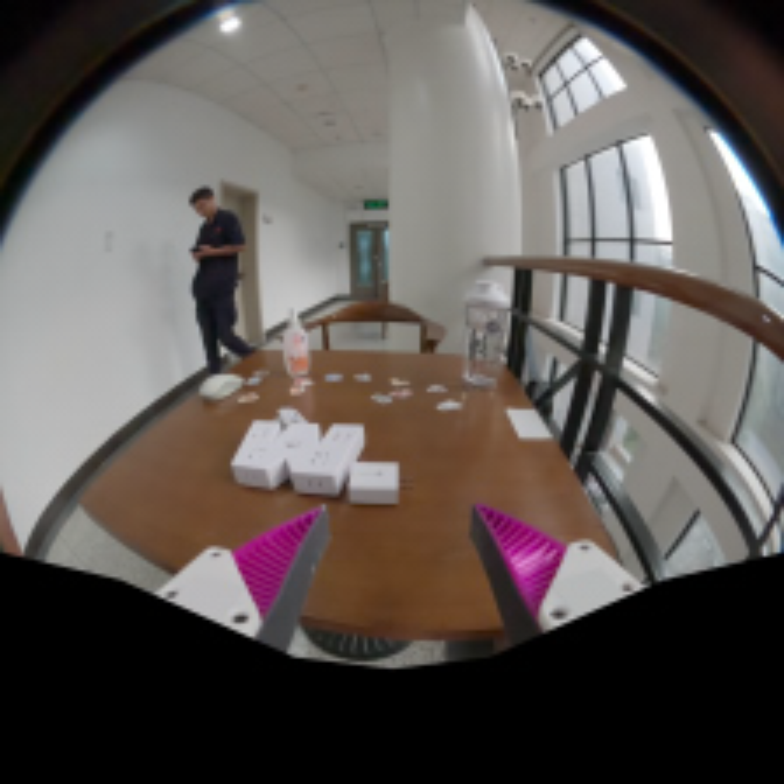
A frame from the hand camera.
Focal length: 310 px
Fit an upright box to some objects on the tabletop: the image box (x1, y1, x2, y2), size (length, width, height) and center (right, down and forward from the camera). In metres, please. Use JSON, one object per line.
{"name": "small white box", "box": [350, 462, 399, 504], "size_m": [0.051, 0.038, 0.024], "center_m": [-0.020, 0.102, 0.324]}

